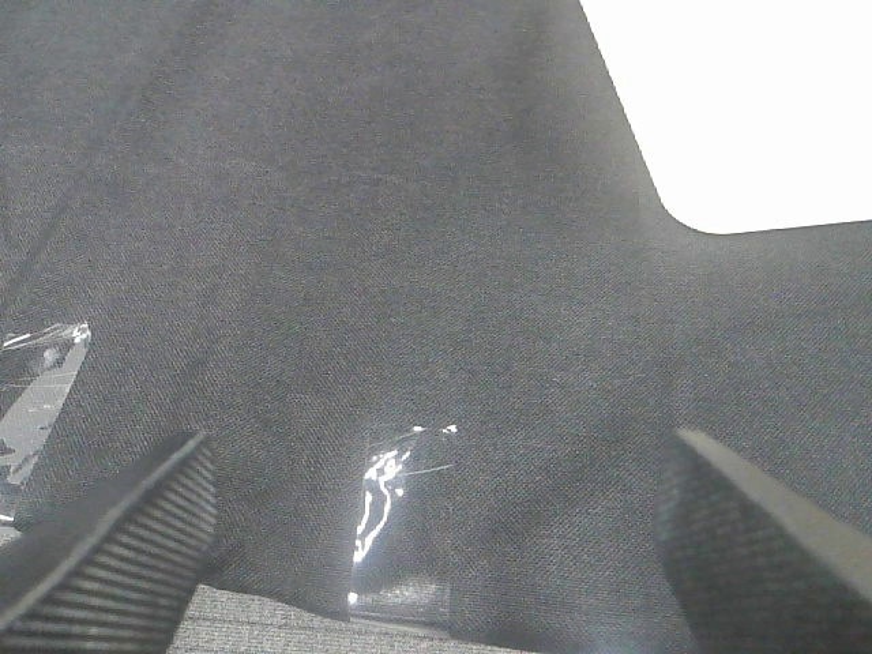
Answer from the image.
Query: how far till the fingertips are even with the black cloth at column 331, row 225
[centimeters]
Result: 31.4 centimeters
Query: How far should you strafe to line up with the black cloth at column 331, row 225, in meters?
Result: 0.059 meters to the left
